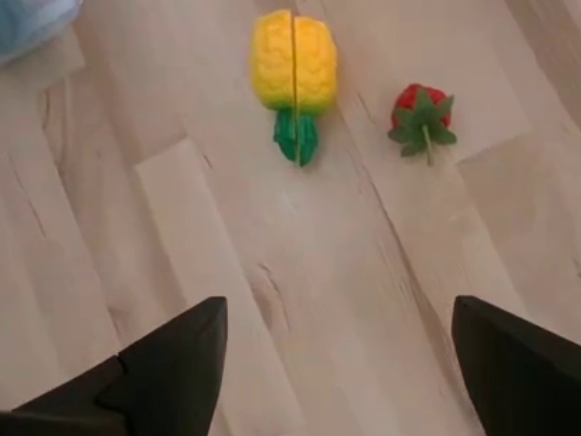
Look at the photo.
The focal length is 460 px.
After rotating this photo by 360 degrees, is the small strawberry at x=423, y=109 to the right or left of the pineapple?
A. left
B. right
B
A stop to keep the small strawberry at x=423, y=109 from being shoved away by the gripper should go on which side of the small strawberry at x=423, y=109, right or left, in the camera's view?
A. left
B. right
B
